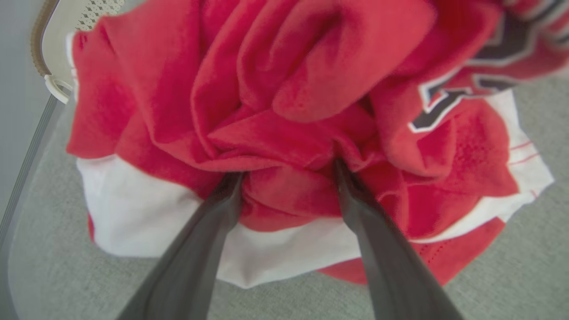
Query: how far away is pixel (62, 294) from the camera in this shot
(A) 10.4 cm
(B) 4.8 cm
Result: A
